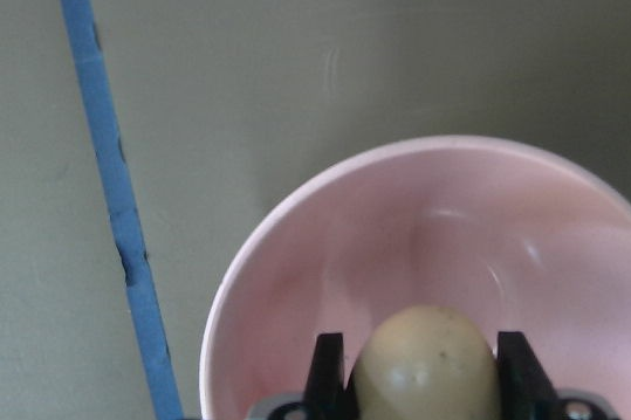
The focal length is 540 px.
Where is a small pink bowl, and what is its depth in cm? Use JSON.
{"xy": [495, 229], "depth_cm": 18.4}
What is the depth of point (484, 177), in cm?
15.8
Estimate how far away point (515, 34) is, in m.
0.190
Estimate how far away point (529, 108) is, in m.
0.193
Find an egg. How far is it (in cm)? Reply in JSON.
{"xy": [425, 379], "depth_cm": 13.5}
